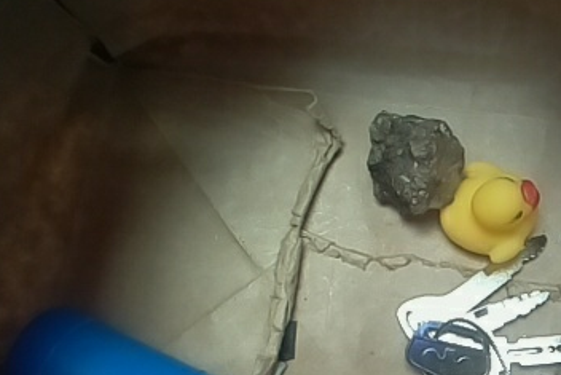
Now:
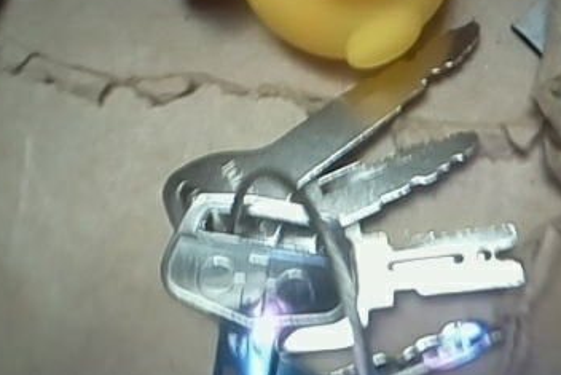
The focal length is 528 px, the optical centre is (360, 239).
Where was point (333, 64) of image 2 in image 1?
[478, 254]
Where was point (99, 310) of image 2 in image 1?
[366, 369]
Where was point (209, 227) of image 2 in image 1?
[427, 334]
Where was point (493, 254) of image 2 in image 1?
[555, 348]
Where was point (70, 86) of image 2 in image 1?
[349, 260]
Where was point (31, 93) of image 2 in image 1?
[329, 262]
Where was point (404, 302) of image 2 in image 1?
[513, 368]
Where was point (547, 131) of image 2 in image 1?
out of view
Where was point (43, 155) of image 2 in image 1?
[337, 293]
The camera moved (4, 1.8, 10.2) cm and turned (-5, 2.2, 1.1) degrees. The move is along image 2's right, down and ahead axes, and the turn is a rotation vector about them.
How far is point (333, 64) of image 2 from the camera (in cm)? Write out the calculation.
Match in image 1: (478, 254)
Lens distortion: small
Without the rotation = (478, 254) rotated by (5, -2.2, -1.1) degrees = (457, 206)
Parallax in y = 206 - 64 = 142 px
Pixels from centre = 206 - 239 = -33 px
Depth = (focal length * move down - pixels from centre * move ahead) / parallax = (528 * 1.8 - (-33) * 10.2) / 142 = (950.4 - (-336.6)) / 142 = 1287 / 142 = 9.1 cm
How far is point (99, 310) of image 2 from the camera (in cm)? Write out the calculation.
Match in image 1: (366, 369)
Lens distortion: small
Without the rotation = (366, 369) rotated by (5, -2.2, -1.1) degrees = (348, 321)
Parallax in x = 348 - 99 = 249 px
Pixels from centre = 348 - 360 = -12 px
Depth = (focal length * move right - pixels from centre * move ahead) / parallax = (528 * 4 - (-12) * 10.2) / 249 = (2112 - (-122.4)) / 249 = 2234.4 / 249 = 9.0 cm
